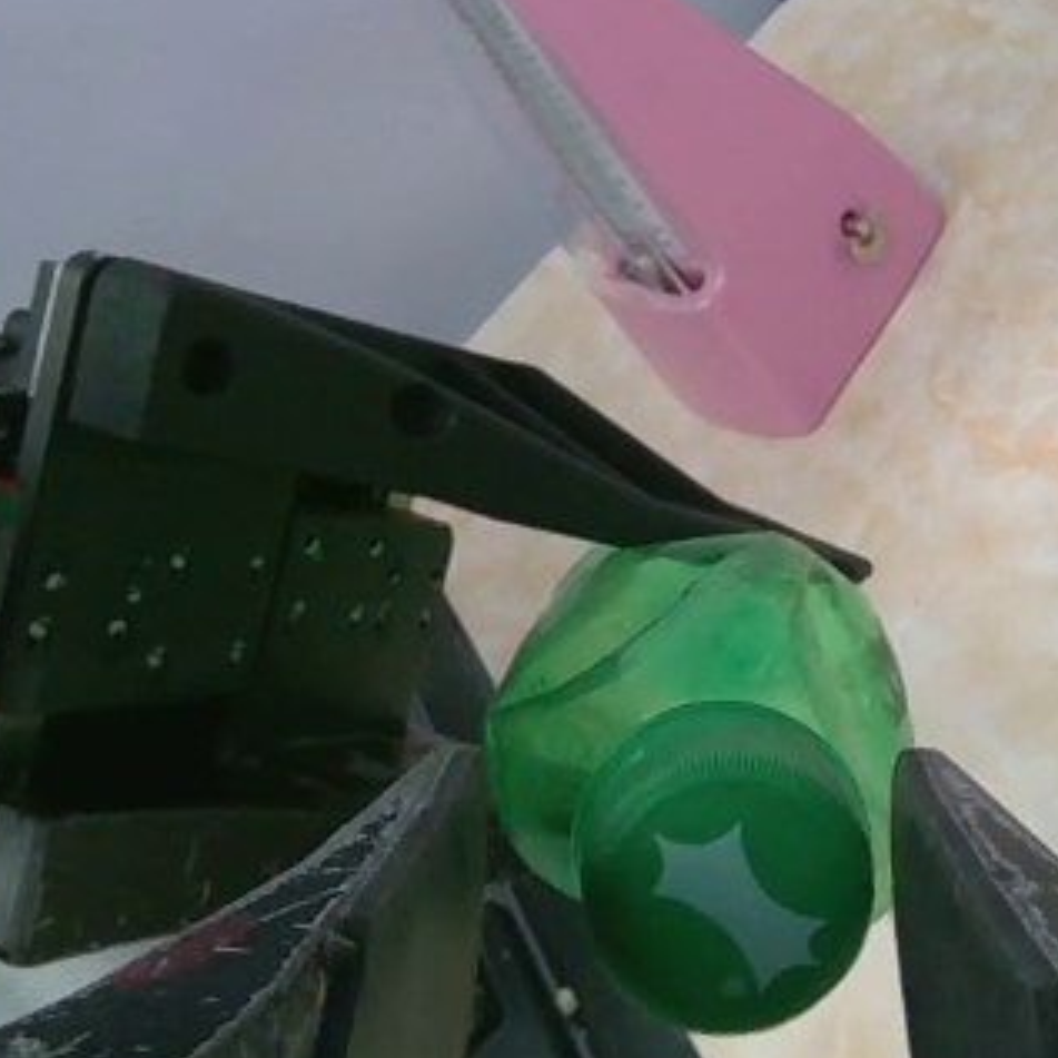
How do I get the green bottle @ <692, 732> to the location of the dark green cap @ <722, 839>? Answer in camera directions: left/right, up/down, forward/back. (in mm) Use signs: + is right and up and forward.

3, -10, -5

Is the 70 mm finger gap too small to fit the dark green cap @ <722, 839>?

No

